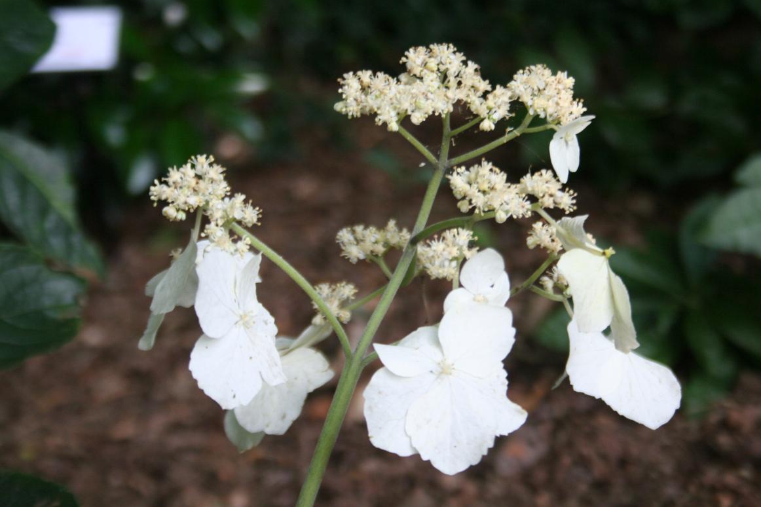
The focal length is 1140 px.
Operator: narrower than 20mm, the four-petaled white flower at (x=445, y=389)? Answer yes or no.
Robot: No.
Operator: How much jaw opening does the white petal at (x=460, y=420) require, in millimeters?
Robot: I'd estimate 31mm.
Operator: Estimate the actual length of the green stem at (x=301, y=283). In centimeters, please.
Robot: around 5.3cm
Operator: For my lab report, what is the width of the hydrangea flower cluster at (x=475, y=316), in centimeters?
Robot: I'd estimate 14.0cm.
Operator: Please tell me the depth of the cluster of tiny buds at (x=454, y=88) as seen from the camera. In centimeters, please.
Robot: That's 35.6cm.
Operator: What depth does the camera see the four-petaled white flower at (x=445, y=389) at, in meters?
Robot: It's roughly 0.335m from the lens.
